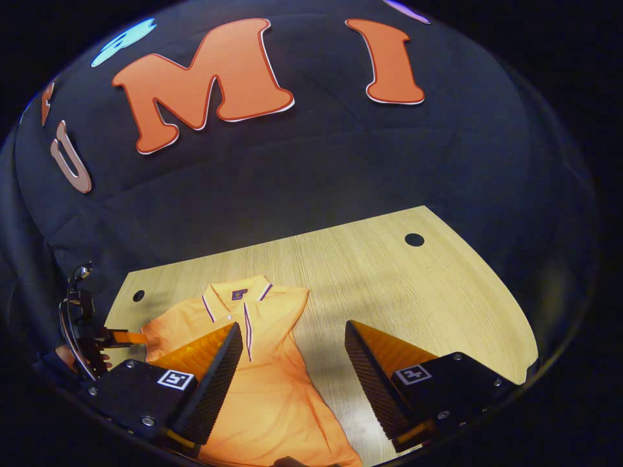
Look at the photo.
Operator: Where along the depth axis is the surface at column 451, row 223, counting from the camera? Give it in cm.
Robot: Approximately 67.0 centimetres.
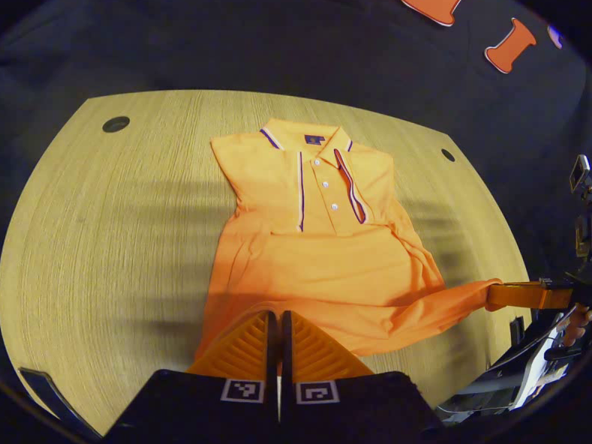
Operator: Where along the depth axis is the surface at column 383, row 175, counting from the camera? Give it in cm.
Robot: Approximately 42.6 centimetres.
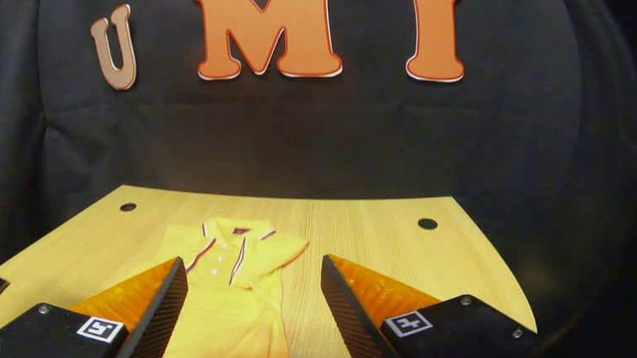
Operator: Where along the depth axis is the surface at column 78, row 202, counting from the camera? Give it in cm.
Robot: Approximately 67.5 centimetres.
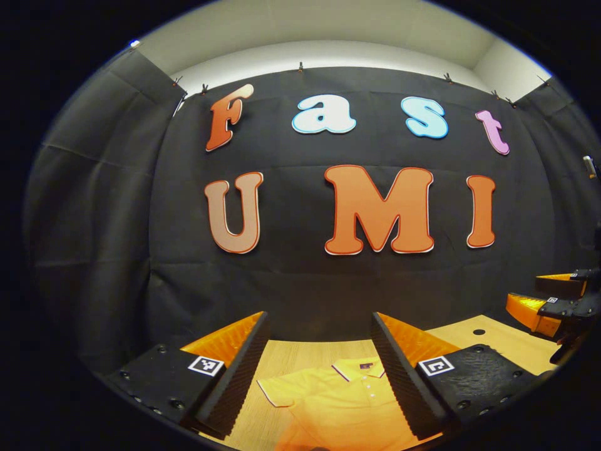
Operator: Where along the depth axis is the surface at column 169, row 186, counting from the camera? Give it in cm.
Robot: Approximately 72.6 centimetres.
